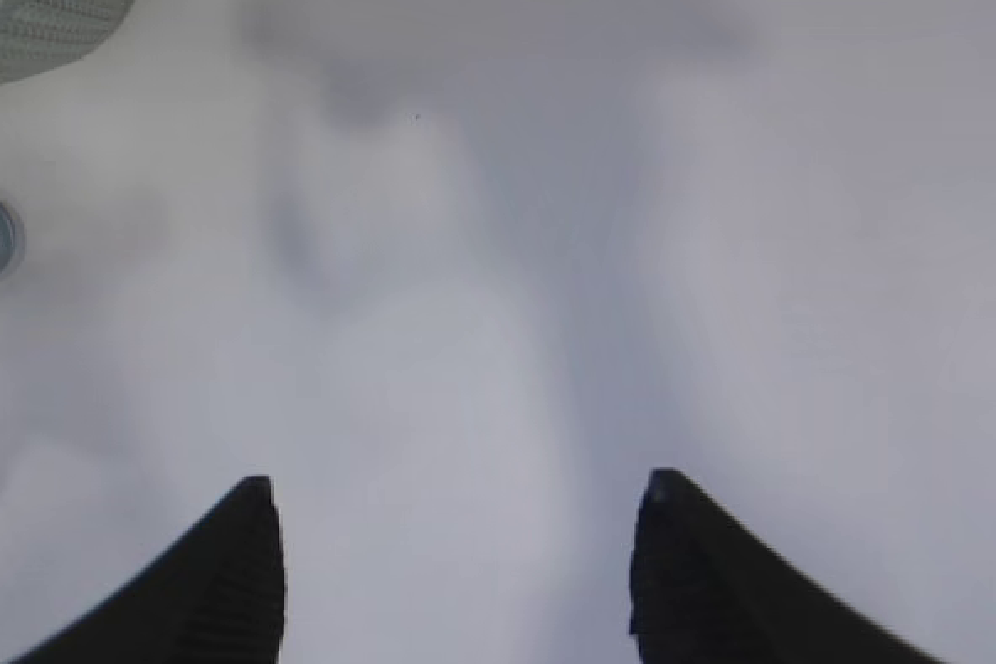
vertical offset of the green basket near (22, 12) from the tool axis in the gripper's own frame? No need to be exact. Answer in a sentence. To line the gripper up with the green basket near (22, 12) in its own frame, it must move 6 centimetres up.
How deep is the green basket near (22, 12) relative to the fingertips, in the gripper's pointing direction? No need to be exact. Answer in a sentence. To be level with the green basket near (22, 12), the gripper must still advance 15 centimetres.
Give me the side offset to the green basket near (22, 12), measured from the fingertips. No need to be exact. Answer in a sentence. Lining my fingers up with the green basket near (22, 12) takes a sideways move of 12 centimetres left.
